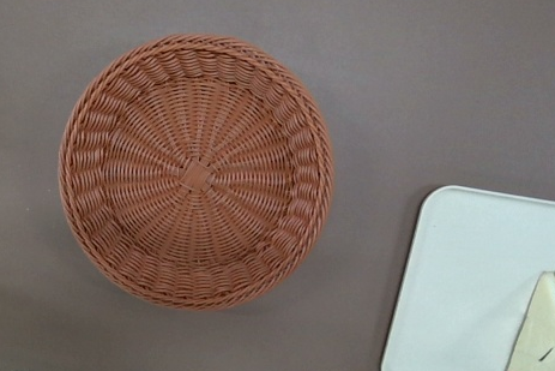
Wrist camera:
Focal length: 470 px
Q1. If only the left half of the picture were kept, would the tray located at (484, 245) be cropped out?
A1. Yes

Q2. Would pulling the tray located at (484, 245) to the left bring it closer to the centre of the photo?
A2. Yes

